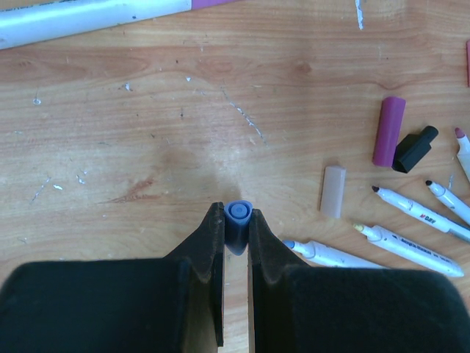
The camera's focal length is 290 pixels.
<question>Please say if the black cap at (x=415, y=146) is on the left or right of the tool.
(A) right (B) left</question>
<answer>A</answer>
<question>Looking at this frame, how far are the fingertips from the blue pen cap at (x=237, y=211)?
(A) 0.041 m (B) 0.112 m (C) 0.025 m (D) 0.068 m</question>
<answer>C</answer>
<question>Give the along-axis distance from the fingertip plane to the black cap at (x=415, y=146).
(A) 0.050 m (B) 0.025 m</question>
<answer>A</answer>
